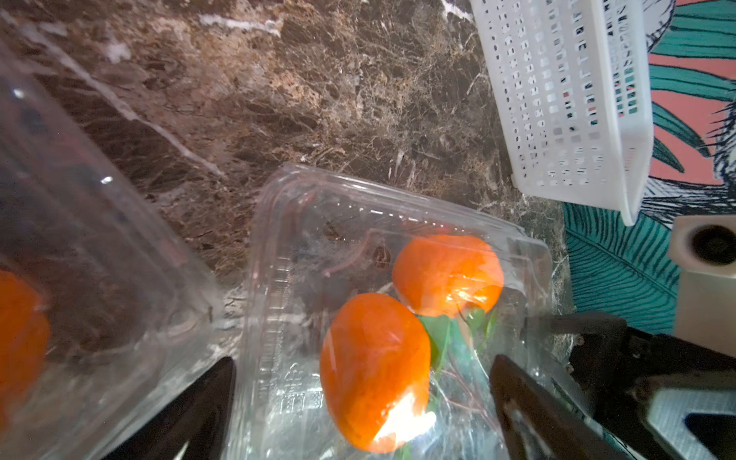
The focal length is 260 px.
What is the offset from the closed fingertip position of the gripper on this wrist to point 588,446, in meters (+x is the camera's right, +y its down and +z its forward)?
(0.051, -0.003, -0.037)

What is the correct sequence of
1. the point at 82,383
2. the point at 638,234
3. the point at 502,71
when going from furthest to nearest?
the point at 638,234 > the point at 502,71 > the point at 82,383

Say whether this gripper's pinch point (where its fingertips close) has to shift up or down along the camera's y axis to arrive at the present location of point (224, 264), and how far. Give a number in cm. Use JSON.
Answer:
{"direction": "up", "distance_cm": 3.1}

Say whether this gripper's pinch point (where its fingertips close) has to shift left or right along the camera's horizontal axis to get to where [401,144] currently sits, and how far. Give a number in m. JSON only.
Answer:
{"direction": "right", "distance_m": 0.033}

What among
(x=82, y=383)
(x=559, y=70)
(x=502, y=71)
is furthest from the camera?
(x=502, y=71)

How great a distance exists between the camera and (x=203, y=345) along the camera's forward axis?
0.125 m

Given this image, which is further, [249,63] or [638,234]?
[638,234]

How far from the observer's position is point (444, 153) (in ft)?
0.812

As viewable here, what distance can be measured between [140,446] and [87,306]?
75mm

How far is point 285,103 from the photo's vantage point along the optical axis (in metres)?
0.154

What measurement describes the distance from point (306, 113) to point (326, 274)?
0.096 metres

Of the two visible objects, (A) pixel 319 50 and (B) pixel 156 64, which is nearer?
(B) pixel 156 64

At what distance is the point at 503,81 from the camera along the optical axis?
28.6 centimetres

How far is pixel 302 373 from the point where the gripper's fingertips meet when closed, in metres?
0.077

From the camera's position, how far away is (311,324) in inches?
6.27

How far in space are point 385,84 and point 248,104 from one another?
4.33 inches

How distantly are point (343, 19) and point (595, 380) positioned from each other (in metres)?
0.276

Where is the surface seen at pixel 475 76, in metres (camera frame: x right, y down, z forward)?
(0.128, -0.153, 0.288)

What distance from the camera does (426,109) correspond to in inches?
9.20

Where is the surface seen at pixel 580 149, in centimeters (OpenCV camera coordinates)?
(21.4, -6.8, 25.2)

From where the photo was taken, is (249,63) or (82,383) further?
(249,63)

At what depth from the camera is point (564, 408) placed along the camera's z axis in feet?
0.226

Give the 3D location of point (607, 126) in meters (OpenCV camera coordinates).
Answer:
(0.215, -0.079, 0.225)

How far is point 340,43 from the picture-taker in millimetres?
180

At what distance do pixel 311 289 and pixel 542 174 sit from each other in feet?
0.950

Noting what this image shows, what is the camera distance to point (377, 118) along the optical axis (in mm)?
198

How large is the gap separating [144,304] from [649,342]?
275 millimetres
